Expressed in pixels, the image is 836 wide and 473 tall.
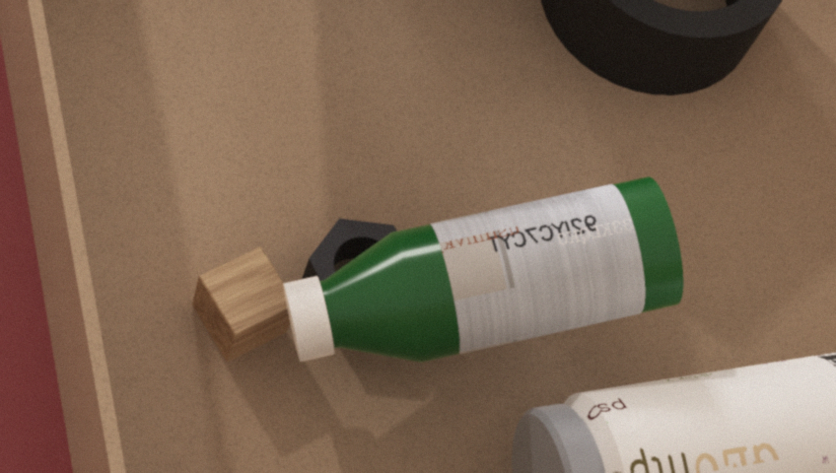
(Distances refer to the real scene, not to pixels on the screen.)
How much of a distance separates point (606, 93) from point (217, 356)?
21.6cm

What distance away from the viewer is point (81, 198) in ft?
2.413

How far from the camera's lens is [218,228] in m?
0.742

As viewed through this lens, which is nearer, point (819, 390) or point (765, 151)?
point (819, 390)

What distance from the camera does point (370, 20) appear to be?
80.2 cm

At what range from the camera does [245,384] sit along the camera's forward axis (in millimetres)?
715

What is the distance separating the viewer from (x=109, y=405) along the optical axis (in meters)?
0.576

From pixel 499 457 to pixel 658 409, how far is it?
8.0cm

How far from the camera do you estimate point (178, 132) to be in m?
0.758

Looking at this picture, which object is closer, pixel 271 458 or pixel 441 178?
pixel 271 458

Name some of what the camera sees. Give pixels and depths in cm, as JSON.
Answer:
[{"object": "cube", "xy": [242, 304], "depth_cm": 69.9}]

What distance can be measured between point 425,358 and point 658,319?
0.126 meters

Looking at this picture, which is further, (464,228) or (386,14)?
(386,14)

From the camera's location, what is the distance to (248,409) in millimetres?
710

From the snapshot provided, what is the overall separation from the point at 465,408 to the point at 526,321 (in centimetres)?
6.4

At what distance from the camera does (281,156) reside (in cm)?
76.3

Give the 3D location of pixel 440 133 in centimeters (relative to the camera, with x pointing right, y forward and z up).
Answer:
(0.9, 78.4, 4.4)

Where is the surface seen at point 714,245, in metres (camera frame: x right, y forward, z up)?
(0.127, 0.787, -0.004)
